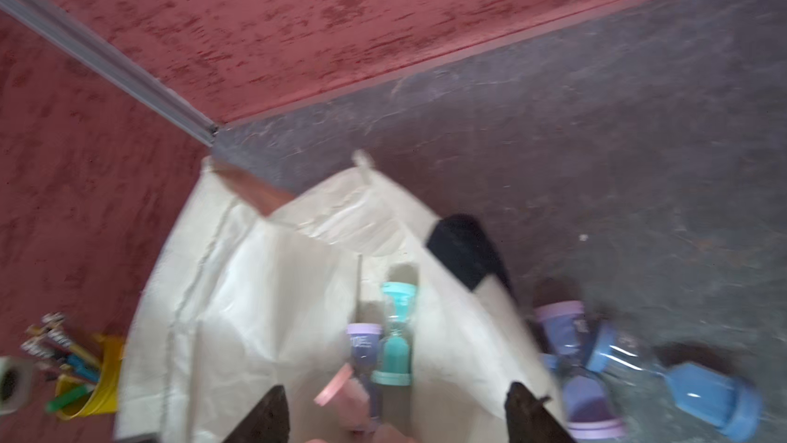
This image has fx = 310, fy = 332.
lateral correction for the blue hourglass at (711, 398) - Right
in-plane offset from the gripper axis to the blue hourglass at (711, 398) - Right: 23.4 cm, down: 12.1 cm
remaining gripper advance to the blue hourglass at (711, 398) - 9.4 cm
